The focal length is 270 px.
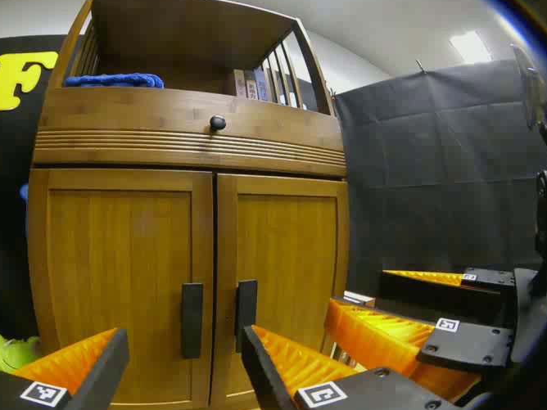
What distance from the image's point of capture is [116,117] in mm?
328

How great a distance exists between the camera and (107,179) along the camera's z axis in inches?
12.37

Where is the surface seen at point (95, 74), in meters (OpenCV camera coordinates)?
(-0.527, -0.500, 0.601)

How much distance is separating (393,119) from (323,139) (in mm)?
965

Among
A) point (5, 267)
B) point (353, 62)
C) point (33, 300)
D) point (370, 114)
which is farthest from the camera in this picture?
point (353, 62)

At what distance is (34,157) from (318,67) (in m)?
0.67

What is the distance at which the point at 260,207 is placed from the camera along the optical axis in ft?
1.44

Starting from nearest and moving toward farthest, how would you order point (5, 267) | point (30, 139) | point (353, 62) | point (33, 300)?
1. point (33, 300)
2. point (5, 267)
3. point (30, 139)
4. point (353, 62)

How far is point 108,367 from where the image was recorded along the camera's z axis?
3.26 inches

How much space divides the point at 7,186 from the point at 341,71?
2.35 m

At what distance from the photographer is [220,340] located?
1.266ft

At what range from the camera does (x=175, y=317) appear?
35.5cm

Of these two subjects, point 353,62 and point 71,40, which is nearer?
point 71,40

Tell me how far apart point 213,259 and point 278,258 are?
0.12 m

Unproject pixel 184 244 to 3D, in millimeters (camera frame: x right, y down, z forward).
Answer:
(-131, 68, 372)

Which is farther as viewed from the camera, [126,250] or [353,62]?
[353,62]

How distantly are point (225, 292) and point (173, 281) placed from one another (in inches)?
3.47

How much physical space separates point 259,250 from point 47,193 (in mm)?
350

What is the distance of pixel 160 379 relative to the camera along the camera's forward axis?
0.33 meters

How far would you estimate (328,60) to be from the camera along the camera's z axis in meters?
1.88

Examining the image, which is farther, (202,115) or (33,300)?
(202,115)

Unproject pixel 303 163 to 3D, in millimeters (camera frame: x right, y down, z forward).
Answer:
(58, -86, 484)

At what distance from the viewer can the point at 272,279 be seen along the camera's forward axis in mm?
442
